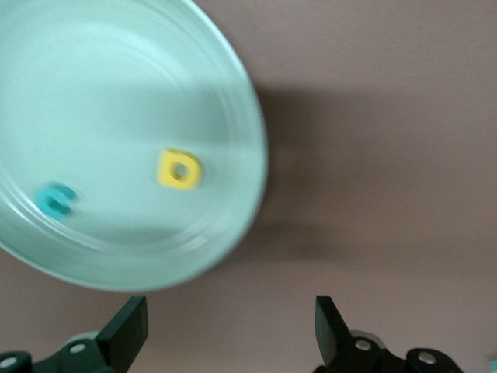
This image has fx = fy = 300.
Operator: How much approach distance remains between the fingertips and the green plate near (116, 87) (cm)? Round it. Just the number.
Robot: 2
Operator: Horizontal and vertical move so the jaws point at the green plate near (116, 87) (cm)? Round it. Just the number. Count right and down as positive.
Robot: -7, -12
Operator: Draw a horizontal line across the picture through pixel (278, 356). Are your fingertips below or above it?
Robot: above
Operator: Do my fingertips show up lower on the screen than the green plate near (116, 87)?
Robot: yes
